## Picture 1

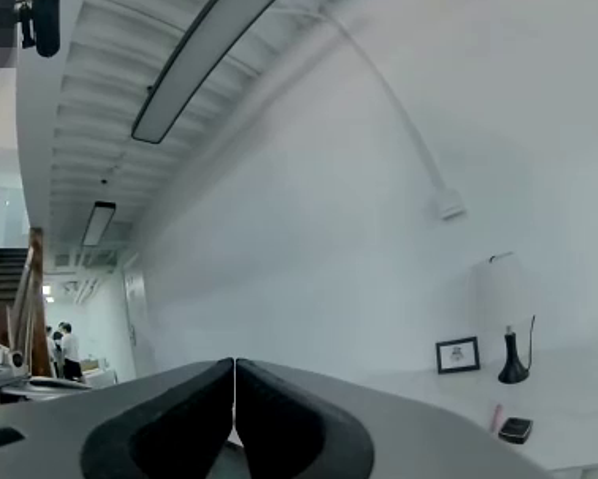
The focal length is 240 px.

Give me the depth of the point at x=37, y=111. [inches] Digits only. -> 29.5
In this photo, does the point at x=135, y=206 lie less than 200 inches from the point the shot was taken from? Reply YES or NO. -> YES
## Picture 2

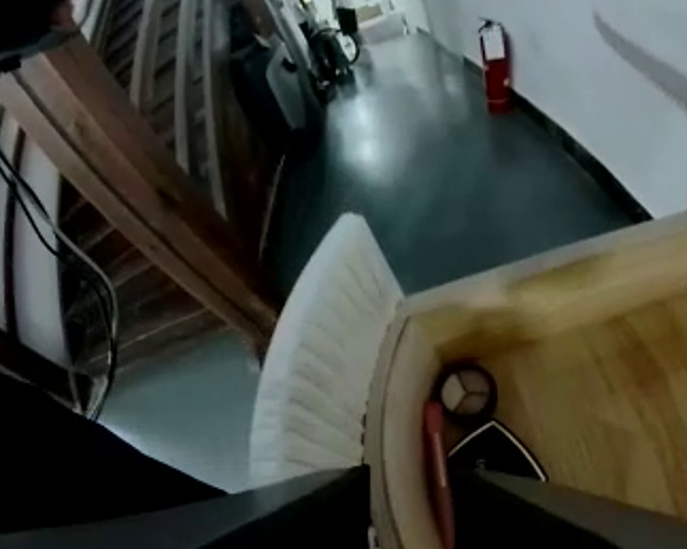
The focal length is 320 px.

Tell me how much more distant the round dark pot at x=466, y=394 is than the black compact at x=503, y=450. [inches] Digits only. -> 1.8
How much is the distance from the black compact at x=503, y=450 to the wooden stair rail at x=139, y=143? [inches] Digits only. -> 33.5
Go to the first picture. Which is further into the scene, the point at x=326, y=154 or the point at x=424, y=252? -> point at x=326, y=154
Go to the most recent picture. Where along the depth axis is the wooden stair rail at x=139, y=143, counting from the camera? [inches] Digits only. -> 26.0
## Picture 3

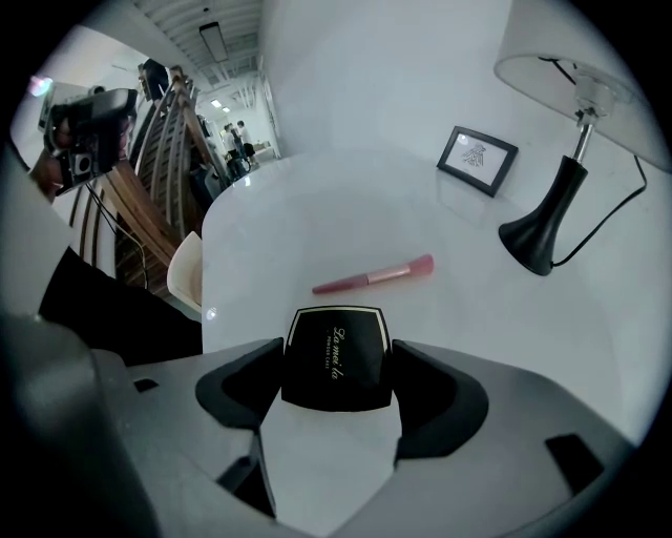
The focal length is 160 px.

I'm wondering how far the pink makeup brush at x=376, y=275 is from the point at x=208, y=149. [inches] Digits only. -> 124.6
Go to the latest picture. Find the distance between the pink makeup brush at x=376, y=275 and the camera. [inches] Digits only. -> 5.6
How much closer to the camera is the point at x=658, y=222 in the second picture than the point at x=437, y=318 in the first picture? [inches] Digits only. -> 28.1
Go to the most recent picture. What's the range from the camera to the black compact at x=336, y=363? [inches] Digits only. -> 3.6
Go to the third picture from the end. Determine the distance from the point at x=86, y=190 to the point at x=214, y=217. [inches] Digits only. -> 59.3
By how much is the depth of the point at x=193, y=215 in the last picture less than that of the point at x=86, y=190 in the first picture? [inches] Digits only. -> 15.4
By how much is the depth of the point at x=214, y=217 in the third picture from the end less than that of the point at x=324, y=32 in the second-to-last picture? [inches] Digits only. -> 52.8
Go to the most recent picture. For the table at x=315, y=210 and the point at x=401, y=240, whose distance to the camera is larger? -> table at x=315, y=210
